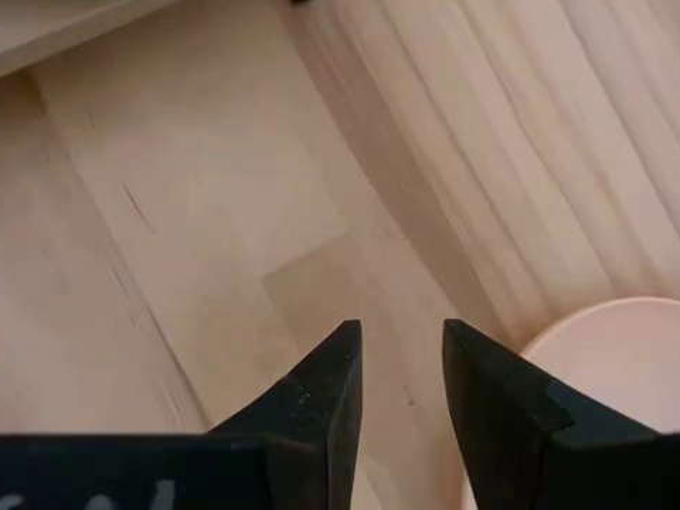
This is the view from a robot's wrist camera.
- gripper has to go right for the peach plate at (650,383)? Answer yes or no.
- yes
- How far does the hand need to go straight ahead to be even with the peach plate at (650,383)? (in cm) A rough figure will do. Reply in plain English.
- The forward distance from the fingertips along the tool axis to the peach plate at (650,383) is 9 cm.
